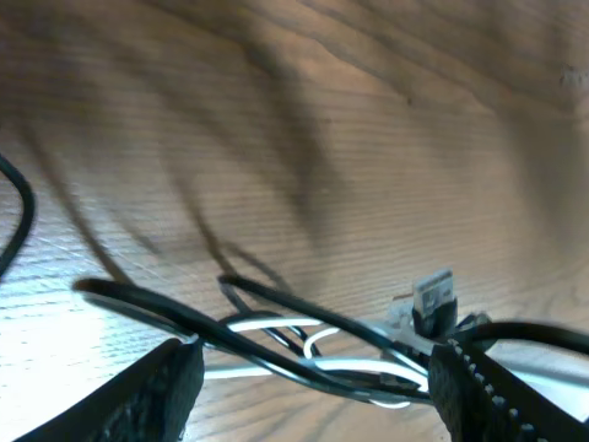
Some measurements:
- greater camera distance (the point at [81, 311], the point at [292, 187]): the point at [292, 187]
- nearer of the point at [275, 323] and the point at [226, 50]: the point at [226, 50]
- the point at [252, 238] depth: 0.193 meters
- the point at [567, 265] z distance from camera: 0.436 meters
